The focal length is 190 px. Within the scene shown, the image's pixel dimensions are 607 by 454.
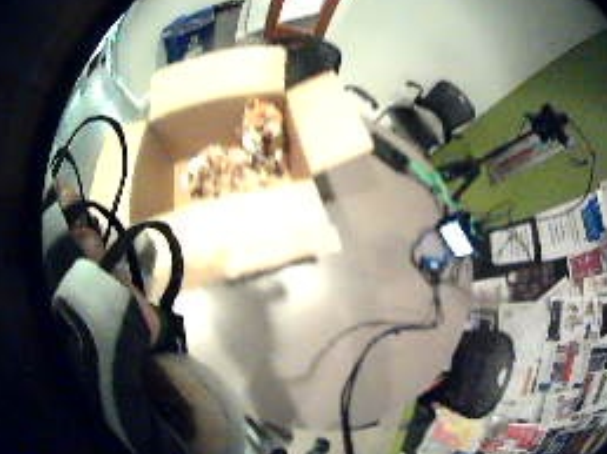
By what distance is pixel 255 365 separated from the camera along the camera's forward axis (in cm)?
28.5

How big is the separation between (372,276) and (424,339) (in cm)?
23.8

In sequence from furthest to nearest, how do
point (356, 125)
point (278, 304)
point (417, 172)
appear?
point (417, 172)
point (278, 304)
point (356, 125)

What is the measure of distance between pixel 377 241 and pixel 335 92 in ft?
1.076

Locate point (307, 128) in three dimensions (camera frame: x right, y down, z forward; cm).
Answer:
(0.0, -14.6, 26.4)

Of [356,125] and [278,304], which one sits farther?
[278,304]

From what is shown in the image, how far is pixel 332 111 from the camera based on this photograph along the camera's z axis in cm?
25.3

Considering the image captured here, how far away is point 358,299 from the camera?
0.377 meters

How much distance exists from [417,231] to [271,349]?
455mm

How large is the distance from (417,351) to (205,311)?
47.9cm

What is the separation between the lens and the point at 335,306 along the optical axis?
14.24 inches

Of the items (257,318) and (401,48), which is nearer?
(257,318)

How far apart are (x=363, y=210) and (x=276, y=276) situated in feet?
0.816

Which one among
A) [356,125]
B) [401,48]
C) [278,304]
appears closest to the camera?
[356,125]

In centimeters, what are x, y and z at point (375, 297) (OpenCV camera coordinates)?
(15.0, 15.8, 38.5)

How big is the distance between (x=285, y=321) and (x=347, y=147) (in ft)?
1.013

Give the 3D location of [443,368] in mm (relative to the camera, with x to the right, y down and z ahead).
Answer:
(363, 424, 348)

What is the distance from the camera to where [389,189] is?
1.583ft

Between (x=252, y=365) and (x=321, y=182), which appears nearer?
(x=252, y=365)

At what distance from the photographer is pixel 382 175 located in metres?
0.492

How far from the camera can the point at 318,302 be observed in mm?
355

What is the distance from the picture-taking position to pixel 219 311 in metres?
0.301

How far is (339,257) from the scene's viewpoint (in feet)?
1.287
